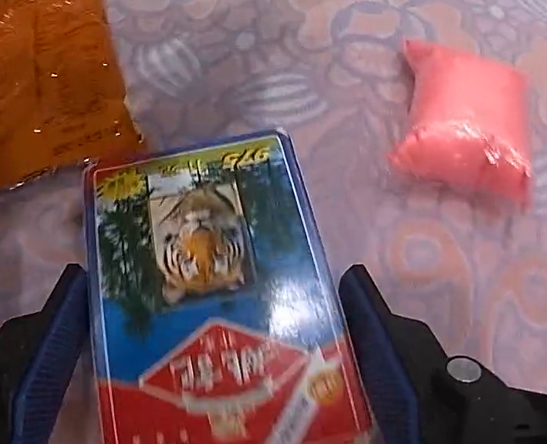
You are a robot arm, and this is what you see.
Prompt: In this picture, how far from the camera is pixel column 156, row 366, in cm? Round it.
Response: It's 10 cm away.

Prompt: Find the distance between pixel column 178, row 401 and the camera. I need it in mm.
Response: That's 100 mm.

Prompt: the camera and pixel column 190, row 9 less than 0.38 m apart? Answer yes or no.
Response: Yes

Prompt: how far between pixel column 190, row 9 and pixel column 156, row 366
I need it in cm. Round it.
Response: Just about 15 cm.

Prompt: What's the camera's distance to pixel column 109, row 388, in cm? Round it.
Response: 10 cm or so.

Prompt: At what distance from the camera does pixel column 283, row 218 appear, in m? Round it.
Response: 0.12 m.

